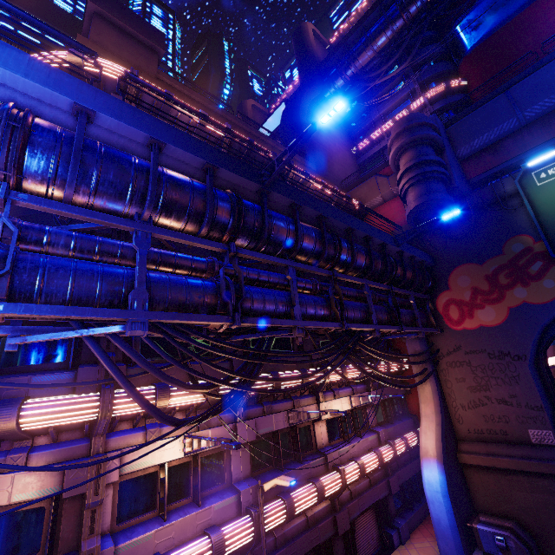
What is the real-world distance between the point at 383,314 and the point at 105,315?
12137 millimetres

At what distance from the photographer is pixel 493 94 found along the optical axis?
1944 cm

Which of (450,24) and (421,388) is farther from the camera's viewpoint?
(450,24)

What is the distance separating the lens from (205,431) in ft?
33.4

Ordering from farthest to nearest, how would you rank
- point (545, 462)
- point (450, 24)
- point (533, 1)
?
point (450, 24) > point (533, 1) > point (545, 462)

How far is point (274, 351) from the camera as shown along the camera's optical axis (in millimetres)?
8891

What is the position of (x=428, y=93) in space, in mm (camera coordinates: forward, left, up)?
(30344, -16547, 20150)

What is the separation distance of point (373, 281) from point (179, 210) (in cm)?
1063

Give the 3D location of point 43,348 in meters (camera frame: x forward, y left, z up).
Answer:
(8.73, 7.36, -2.22)

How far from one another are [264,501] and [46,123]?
13.6m

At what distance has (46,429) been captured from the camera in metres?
7.63

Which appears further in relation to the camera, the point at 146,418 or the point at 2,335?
the point at 146,418

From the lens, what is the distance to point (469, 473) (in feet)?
51.1

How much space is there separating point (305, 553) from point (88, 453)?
9.97 m

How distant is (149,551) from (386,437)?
1379 cm

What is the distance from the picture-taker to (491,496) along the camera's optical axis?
1477cm

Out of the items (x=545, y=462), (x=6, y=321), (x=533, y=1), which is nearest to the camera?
(x=6, y=321)

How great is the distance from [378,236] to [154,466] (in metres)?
13.2

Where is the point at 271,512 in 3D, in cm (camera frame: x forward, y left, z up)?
(1030, 21, -870)

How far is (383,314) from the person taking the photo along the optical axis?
13891mm

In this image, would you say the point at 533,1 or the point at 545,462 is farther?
the point at 533,1

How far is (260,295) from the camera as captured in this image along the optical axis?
8.91 meters

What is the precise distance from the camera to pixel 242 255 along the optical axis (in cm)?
866
